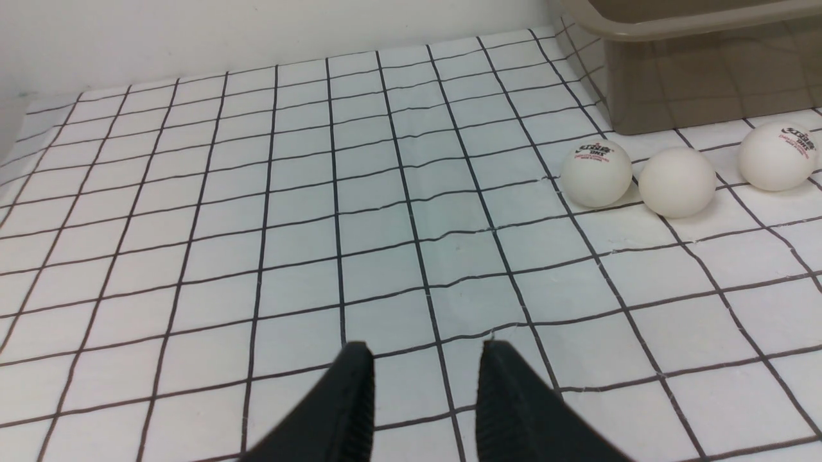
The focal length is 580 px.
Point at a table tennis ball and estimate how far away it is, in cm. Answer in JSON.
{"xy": [778, 149], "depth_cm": 31.9}
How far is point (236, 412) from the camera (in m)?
0.27
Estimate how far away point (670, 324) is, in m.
0.28
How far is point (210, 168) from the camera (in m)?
0.43
